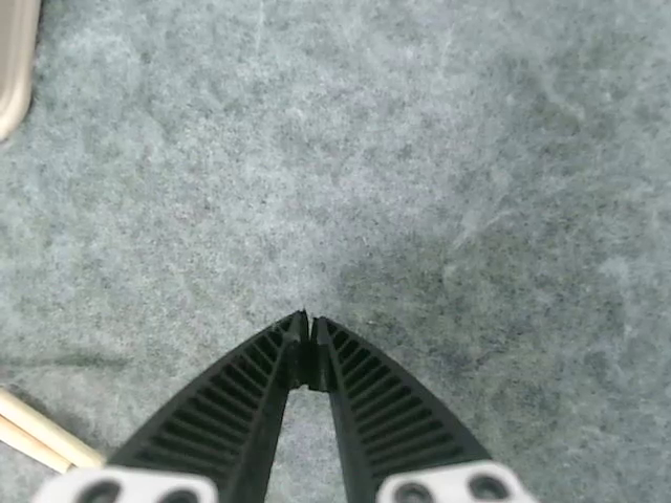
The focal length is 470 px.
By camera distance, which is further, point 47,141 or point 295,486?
point 47,141

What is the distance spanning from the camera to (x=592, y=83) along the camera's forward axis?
143 millimetres

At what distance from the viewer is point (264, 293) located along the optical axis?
148mm

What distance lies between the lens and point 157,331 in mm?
151

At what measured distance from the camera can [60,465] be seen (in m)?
0.144

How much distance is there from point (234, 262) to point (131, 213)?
39 mm

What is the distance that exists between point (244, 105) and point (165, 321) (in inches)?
2.94

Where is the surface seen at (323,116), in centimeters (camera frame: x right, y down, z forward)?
(-0.7, -4.4, 15.3)

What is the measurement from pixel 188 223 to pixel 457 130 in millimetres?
91

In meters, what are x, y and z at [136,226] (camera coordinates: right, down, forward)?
(-0.069, -0.009, 0.156)

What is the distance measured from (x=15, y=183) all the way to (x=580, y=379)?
0.628ft

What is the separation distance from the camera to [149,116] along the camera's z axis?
15.9cm

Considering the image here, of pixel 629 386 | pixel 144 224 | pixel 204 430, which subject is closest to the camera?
pixel 204 430

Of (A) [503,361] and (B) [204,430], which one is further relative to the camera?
(A) [503,361]

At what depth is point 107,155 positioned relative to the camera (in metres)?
0.160

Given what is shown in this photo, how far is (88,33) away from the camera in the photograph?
0.542 feet

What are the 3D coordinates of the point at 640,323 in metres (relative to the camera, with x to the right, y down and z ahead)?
(0.083, 0.020, 0.134)

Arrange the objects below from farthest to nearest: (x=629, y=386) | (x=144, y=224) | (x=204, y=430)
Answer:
(x=144, y=224) → (x=629, y=386) → (x=204, y=430)

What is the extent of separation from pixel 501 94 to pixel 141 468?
0.445 ft

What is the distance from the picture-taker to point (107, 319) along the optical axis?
15.4 cm

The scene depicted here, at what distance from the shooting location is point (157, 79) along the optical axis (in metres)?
0.161

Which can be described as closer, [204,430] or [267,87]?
[204,430]

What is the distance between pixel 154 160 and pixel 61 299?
0.055 m
